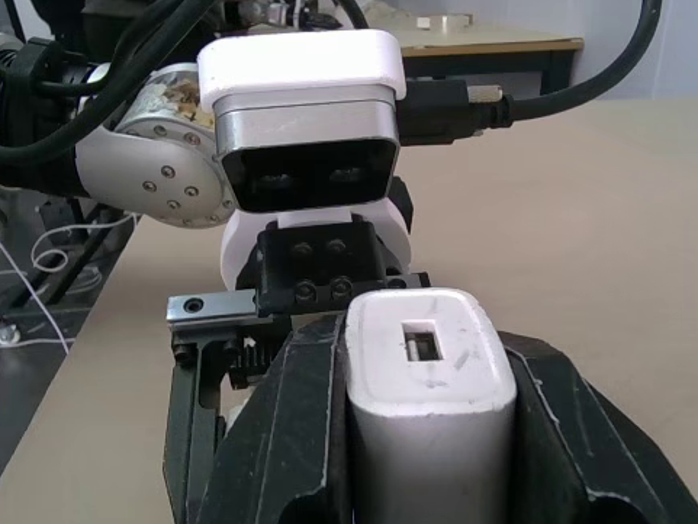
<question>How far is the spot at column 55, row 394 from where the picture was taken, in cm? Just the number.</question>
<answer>25</answer>
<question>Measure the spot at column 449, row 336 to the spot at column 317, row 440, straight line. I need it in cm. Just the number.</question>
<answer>3</answer>
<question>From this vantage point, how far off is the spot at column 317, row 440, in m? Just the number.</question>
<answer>0.06</answer>
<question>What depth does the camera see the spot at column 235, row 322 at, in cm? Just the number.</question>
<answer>16</answer>
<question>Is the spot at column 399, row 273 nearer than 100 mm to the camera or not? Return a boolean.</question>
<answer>False</answer>
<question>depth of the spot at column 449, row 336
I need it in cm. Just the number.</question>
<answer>8</answer>
